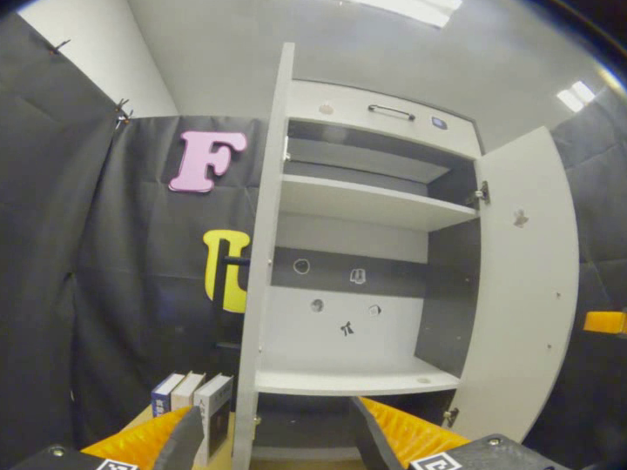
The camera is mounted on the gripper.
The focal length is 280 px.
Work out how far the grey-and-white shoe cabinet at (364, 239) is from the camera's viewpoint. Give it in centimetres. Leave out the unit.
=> 46.9
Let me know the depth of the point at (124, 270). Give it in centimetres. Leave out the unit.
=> 54.7
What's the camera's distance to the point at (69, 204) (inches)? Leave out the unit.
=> 20.6
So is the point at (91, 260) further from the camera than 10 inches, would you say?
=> yes
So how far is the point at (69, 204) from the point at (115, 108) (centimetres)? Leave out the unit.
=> 40.5
